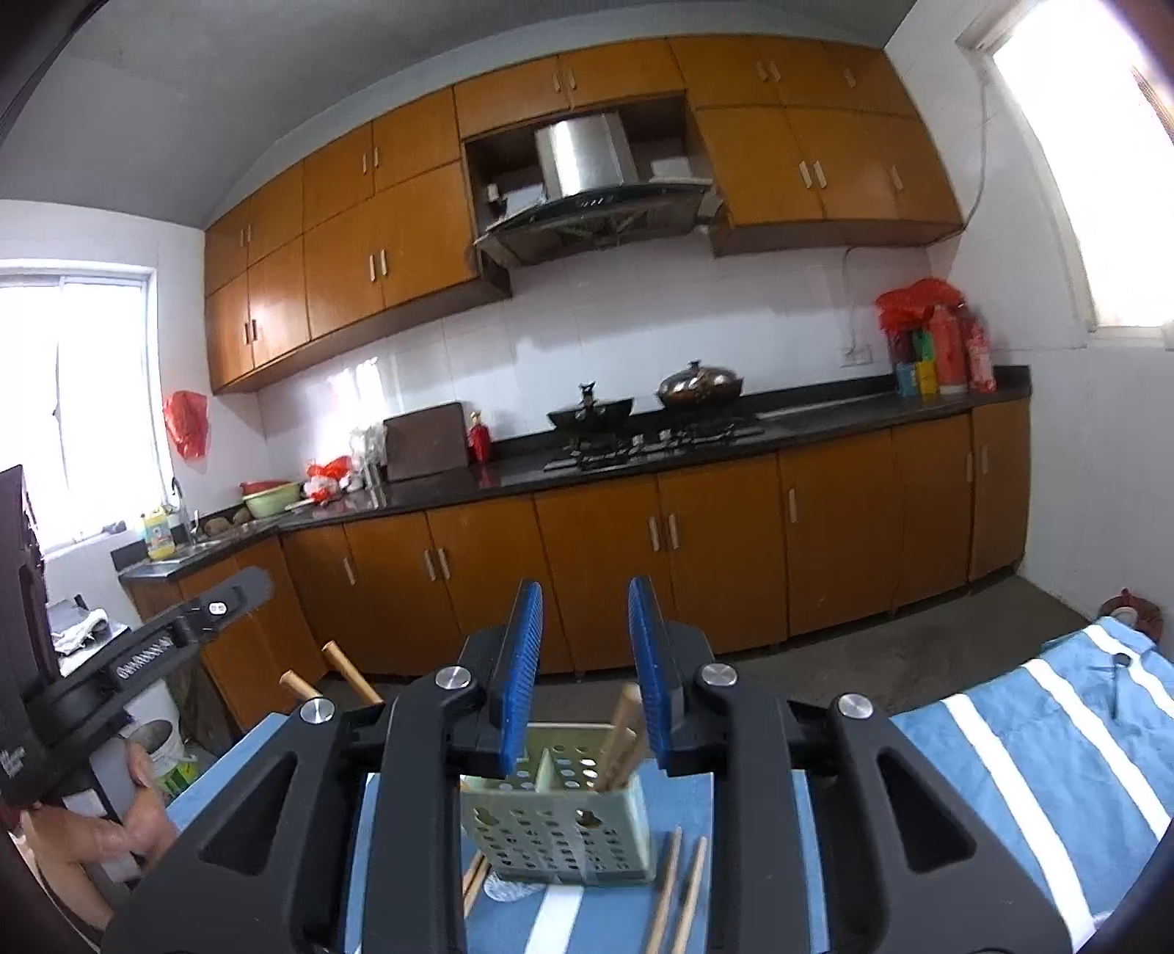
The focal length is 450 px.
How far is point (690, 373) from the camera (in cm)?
150.5
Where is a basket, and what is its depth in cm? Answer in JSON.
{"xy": [540, 826], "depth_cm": 23.4}
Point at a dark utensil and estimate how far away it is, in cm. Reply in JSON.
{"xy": [698, 385], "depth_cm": 147.2}
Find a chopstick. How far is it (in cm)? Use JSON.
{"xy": [674, 839], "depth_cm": 28.1}
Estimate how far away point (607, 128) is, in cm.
137.3
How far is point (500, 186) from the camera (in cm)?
174.4
